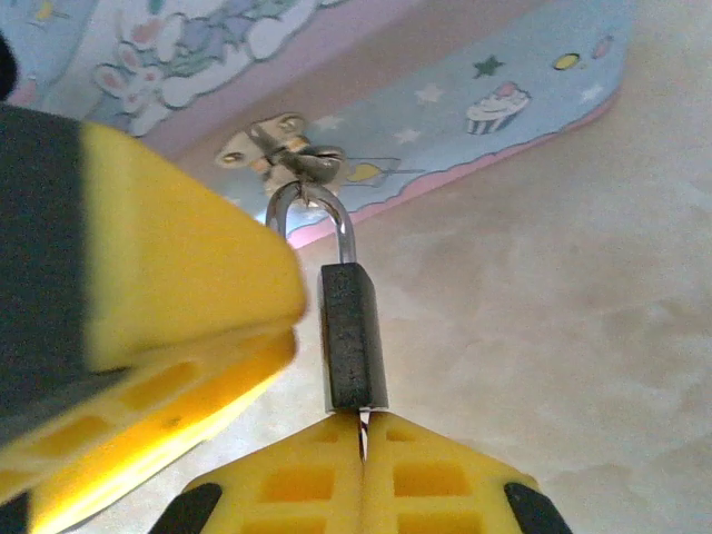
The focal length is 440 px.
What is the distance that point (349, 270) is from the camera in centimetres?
8.8

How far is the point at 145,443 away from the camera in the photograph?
0.082 metres

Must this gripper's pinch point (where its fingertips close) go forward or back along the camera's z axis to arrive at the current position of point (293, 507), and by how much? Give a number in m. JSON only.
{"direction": "back", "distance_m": 0.035}

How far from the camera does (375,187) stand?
13.0 cm

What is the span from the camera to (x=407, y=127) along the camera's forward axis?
10.3 centimetres

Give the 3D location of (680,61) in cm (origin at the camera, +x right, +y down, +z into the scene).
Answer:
(9.1, -5.9, 12.1)

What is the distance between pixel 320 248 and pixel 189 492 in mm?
108

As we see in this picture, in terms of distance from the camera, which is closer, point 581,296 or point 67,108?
point 67,108

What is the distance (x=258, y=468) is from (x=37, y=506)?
4.5 centimetres

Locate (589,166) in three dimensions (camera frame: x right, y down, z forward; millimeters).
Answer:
(68, -31, 127)

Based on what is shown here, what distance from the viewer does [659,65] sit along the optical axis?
0.404 feet

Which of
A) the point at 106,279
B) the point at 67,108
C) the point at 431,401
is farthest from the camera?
the point at 431,401

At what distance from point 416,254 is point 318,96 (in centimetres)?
7.1

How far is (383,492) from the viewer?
6.2 centimetres

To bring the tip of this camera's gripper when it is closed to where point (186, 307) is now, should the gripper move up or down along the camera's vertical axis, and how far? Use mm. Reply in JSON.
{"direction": "up", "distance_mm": 31}

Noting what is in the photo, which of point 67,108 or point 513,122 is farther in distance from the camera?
point 513,122

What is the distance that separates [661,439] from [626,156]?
3.00 inches

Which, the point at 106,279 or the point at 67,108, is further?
the point at 67,108

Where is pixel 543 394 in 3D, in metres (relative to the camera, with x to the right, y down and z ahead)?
(0.052, 0.034, 0.122)

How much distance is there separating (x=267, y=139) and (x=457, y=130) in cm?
4.7

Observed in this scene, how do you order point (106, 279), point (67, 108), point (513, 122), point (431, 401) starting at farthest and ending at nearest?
point (431, 401) > point (513, 122) > point (67, 108) > point (106, 279)

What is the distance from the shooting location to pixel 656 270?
11.5 cm

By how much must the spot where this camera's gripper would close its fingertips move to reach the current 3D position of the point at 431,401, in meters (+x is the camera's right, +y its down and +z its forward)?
(0.022, 0.005, 0.042)

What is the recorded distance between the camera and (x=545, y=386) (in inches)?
4.80

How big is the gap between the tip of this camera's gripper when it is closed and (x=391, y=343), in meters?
0.053

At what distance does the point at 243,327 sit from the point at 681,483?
0.373 ft

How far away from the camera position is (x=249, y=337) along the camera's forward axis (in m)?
0.065
